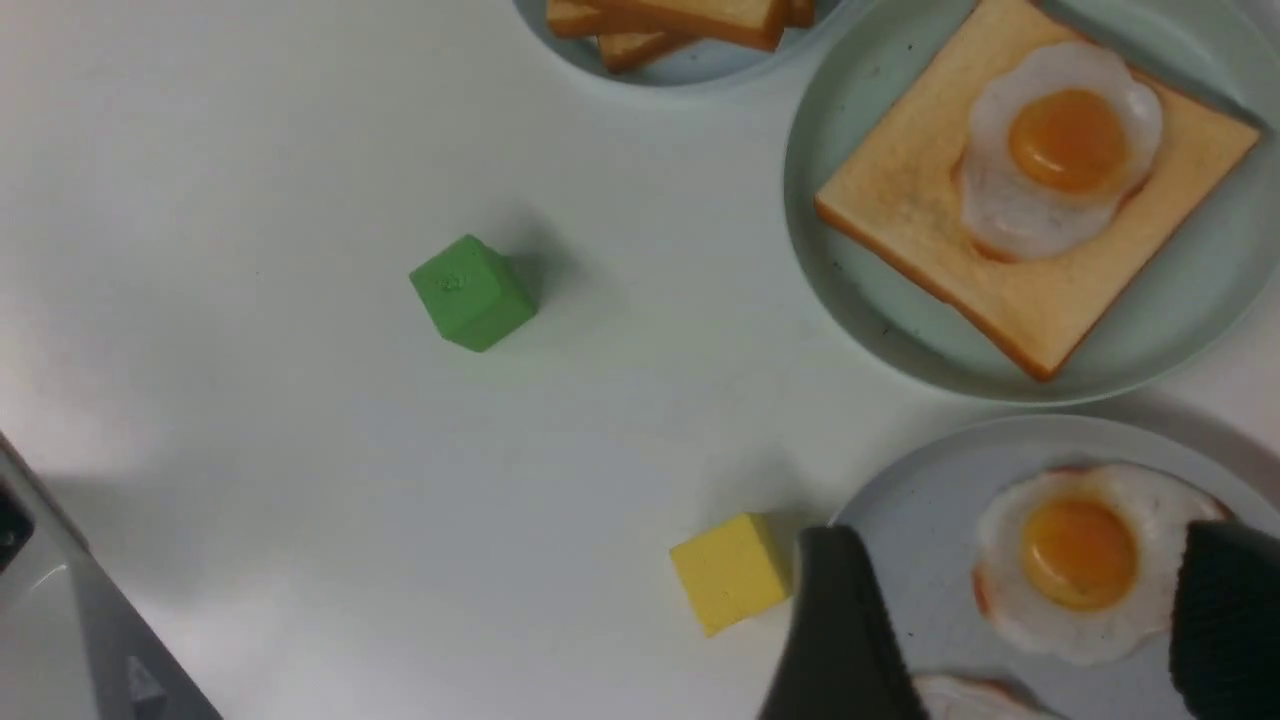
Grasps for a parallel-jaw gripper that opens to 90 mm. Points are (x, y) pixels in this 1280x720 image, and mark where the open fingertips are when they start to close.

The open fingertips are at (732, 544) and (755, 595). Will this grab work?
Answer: No

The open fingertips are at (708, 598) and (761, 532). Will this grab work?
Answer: No

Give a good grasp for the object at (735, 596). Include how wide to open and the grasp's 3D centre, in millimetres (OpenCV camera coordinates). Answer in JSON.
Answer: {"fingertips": [[679, 602], [809, 537]], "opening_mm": 59, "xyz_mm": [34, 78, 362]}

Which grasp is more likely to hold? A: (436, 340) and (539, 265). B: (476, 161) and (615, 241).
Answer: A

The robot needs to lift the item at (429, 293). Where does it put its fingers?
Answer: [[433, 330], [538, 265]]

